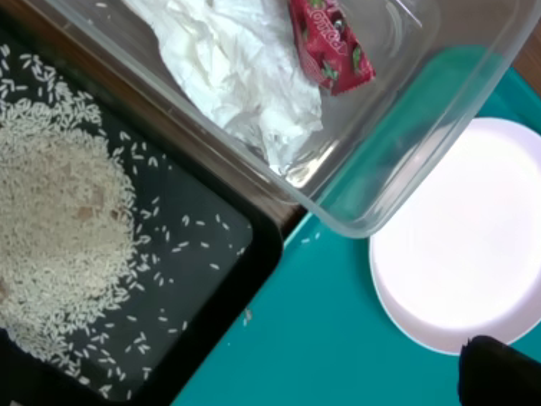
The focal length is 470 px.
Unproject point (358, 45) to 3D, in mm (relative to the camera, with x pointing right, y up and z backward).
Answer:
(52, 94, -279)

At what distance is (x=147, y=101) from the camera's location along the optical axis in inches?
12.18

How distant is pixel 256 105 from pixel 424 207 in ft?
0.536

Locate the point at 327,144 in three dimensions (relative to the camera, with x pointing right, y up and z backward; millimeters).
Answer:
(41, 43, -342)

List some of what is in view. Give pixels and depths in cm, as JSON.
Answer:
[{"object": "plate", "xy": [481, 237], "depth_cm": 39.2}, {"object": "black tray", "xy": [210, 297], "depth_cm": 34.3}, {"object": "crumpled napkin", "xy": [210, 38], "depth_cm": 28.6}, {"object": "red wrapper", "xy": [313, 17], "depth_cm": 28.1}]

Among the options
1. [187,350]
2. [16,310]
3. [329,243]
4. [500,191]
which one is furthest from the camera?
[500,191]

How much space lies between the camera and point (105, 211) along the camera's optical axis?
0.312 meters

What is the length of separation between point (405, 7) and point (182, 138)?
19.1cm

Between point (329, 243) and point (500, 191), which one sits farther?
point (500, 191)

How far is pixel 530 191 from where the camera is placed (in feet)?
1.297

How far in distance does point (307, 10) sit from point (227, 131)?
0.090 m

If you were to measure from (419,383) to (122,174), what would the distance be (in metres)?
0.296

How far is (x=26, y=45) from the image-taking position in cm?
28.5

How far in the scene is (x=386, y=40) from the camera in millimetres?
347

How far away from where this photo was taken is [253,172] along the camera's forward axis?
1.105 feet

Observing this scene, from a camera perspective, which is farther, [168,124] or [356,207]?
[168,124]

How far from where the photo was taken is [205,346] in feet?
1.107

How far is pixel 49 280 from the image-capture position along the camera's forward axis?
12.14 inches
